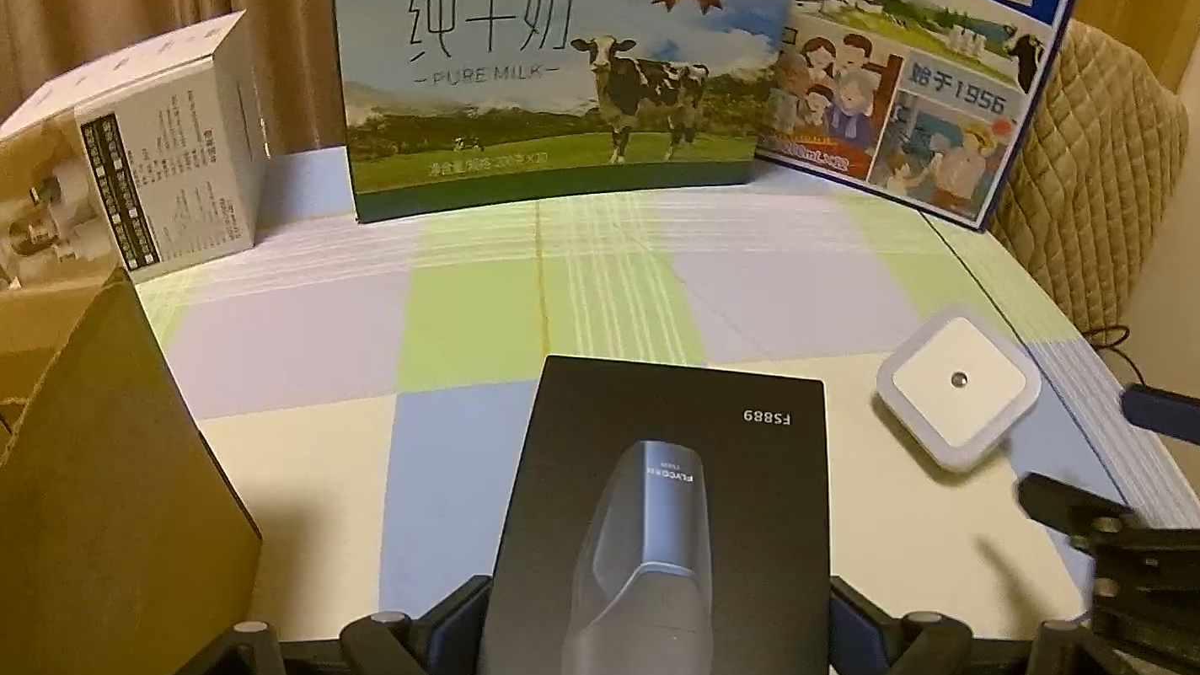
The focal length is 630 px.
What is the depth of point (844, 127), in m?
0.425
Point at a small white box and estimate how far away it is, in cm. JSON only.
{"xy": [166, 114], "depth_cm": 23.1}
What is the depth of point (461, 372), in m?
0.279
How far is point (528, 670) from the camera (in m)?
0.121
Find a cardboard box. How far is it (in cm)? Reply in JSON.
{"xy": [657, 615], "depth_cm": 12.7}
